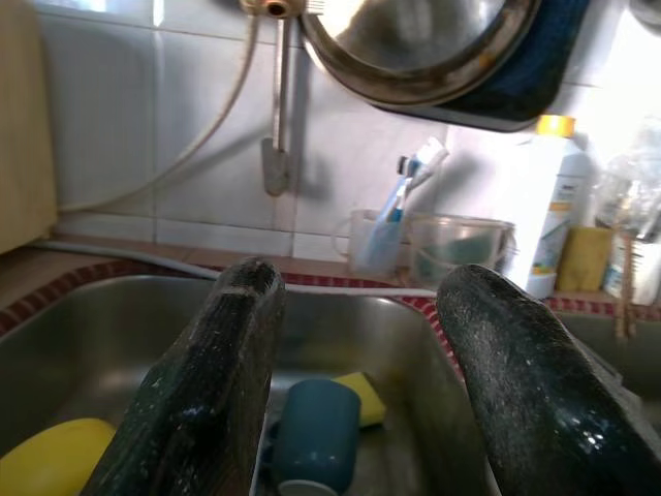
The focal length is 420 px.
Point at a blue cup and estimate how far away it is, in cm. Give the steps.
Position in the image: (317, 437)
Edges: (276, 433), (358, 443)
Span in pixels = sqrt((358 - 276)**2 + (443 - 433)**2) = 83 px
Physical span ~ 7.9 cm
Distance = focal length * physical span / span in pixels = 420 * 7.9 / 83 = 40.0 cm
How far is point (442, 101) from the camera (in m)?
0.48
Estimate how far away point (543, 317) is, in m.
0.07
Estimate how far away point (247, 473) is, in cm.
6.9
